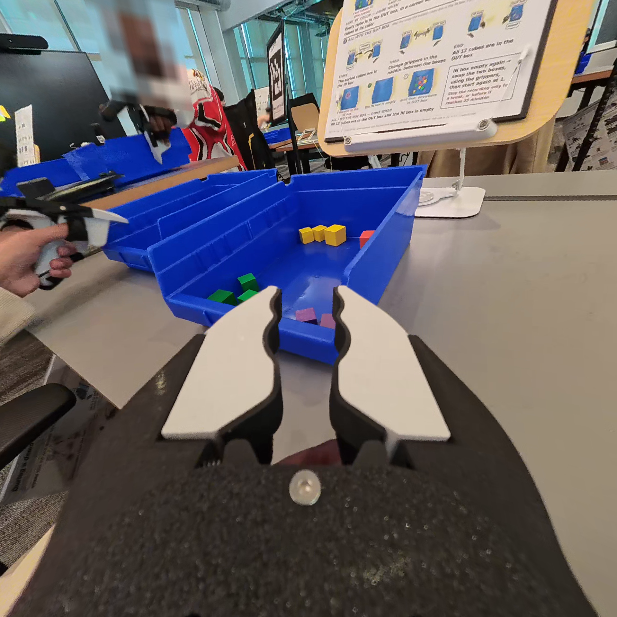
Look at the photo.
Question: If I'm looking through this camera, how far away is pixel column 313, row 294?
Answer: 32.4 centimetres.

Question: Say how far pixel column 303, row 125 is from pixel column 106, row 276.
Answer: 283.7 centimetres.

Question: Please determine whether pixel column 303, row 125 is closer to the camera than pixel column 106, row 276.
Answer: No.

Question: For this photo, is pixel column 429, row 120 or pixel column 135, row 439 closer to the camera?
Answer: Pixel column 135, row 439.

